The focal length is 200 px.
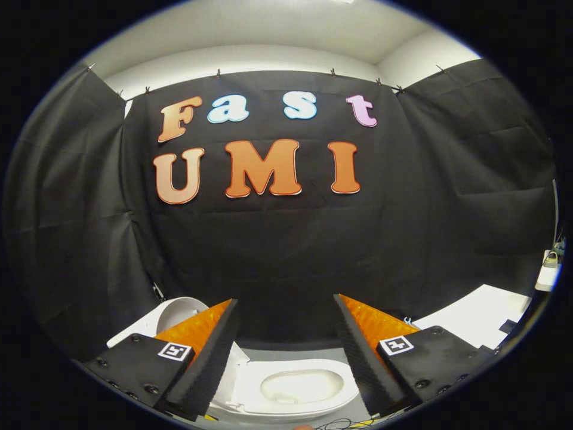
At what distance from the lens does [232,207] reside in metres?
0.963

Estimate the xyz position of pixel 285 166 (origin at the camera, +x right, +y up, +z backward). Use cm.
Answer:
(-0.4, 28.7, -98.9)

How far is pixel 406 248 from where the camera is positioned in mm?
1006

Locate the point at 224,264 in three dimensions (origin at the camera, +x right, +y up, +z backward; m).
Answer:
(-0.333, -0.302, -0.986)

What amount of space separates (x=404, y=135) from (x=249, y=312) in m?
1.647

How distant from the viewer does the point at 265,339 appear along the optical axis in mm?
1058

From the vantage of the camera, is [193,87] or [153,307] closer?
[153,307]

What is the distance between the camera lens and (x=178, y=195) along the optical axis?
3.117ft

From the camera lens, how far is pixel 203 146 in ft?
3.164

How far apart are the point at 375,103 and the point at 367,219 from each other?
0.955 meters

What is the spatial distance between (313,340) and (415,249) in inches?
37.85

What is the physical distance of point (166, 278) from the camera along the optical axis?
3.283 ft

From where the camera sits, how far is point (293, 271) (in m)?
1.000

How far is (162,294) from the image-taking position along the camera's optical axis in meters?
0.956

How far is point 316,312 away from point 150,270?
1046 millimetres

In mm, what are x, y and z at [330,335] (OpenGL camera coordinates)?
(298, -916, -1047)

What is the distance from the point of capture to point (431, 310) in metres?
0.886

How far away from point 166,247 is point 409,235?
4.763 ft

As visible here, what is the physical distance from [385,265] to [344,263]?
0.270 meters

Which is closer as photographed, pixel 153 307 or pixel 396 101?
pixel 153 307
